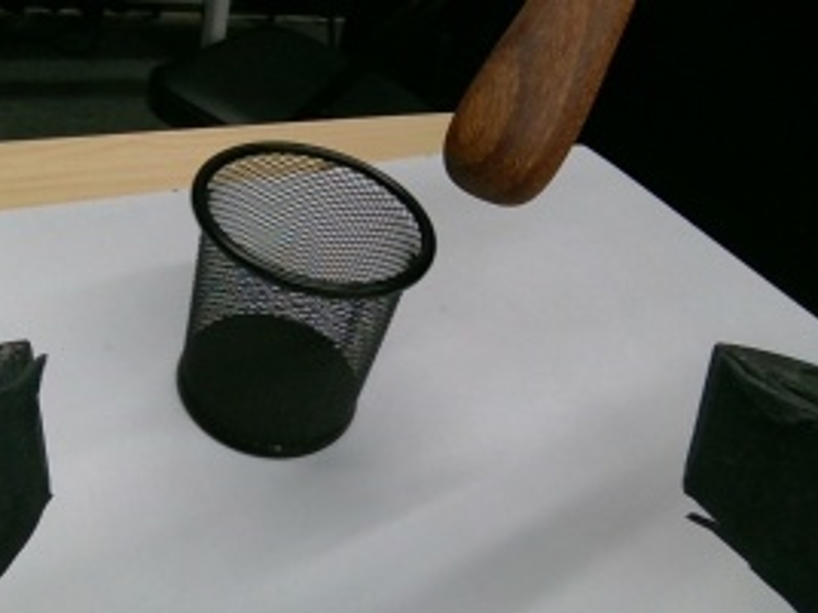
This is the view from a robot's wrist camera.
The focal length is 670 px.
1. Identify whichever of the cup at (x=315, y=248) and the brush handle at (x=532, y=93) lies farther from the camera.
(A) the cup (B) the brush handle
A
